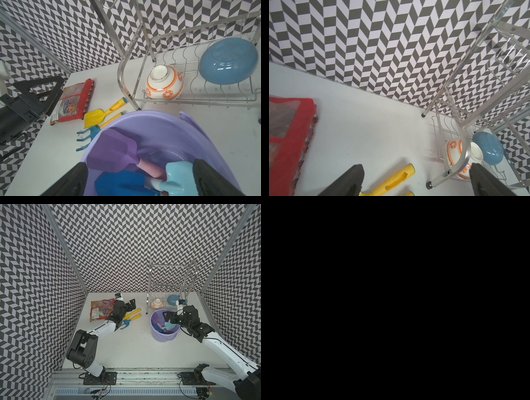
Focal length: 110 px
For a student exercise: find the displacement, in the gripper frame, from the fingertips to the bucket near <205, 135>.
right 8.1 cm, up 0.1 cm and forward 3.5 cm
